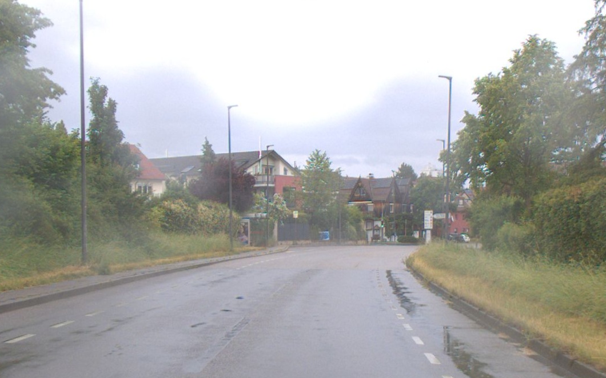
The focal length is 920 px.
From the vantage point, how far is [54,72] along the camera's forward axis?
27.4m

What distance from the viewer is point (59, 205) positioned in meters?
32.1

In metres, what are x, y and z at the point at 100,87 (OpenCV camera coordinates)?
(-9.46, -4.52, 43.85)

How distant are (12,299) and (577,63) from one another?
2390 centimetres

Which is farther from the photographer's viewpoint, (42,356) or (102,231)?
(102,231)

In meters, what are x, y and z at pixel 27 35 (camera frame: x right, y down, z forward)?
(-7.81, -4.16, 26.70)

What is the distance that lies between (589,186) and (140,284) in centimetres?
1403

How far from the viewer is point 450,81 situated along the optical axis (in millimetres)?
42046

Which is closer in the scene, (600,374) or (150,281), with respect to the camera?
(600,374)

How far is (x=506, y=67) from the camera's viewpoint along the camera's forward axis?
174 ft

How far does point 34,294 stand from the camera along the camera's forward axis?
18265mm

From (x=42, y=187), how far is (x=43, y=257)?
22.5 ft

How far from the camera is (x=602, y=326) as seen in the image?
1227 centimetres

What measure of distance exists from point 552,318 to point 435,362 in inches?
126

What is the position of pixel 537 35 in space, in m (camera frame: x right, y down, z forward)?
(13.46, -8.42, 53.06)

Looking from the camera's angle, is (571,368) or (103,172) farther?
(103,172)

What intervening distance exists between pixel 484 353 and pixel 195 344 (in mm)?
3806

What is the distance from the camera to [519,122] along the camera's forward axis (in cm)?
5097

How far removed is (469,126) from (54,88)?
2990 centimetres

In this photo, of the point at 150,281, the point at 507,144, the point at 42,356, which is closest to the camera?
the point at 42,356

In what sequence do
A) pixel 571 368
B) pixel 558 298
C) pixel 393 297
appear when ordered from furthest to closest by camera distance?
pixel 393 297
pixel 558 298
pixel 571 368

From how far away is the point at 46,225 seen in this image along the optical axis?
1111 inches

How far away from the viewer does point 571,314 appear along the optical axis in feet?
45.4
